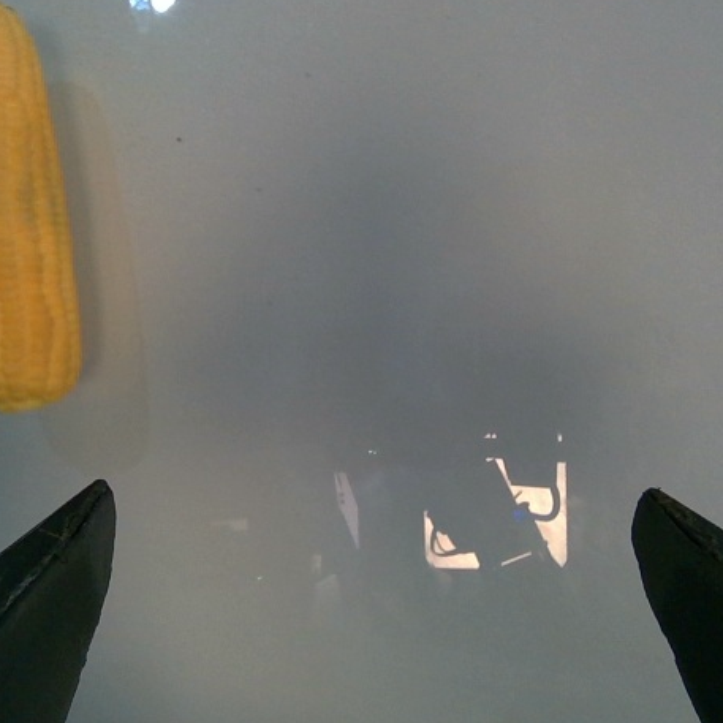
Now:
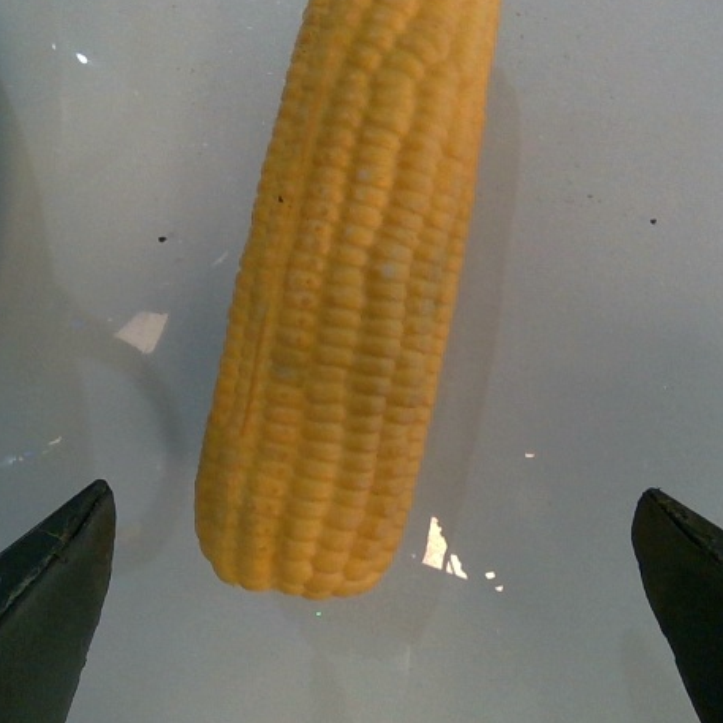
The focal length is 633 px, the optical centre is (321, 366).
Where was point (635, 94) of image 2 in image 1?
[155, 75]
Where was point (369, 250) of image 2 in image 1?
out of view
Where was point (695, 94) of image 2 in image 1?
[186, 64]
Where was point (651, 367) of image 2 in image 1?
[214, 224]
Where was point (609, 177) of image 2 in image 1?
[157, 125]
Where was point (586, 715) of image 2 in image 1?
[251, 448]
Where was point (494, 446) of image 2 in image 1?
[146, 303]
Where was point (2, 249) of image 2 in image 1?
out of view
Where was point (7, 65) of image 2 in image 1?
out of view
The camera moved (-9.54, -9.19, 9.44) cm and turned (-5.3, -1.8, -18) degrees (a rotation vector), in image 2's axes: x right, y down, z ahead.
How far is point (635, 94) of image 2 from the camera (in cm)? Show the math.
Same point in image 1: (155, 75)
Lens distortion: small
With the camera's turn undone = (155, 75) rotated by (5.3, 1.8, 18) degrees = (279, -33)
Disparity in x = 279 - 635 = -356 px
Pixels from centre = 279 - 321 = -42 px
Depth = (focal length * move right - pixels from centre * move ahead) / disparity = (633 * (-9.54) - (-42) * 9.44) / (-356) = (-6038.82 - (-396.48)) / (-356) = -5642.34 / (-356) = 15.8 cm
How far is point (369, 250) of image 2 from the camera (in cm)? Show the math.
Same point in image 1: out of view, so can't triangulate
Depth by eye: about 12.2 cm
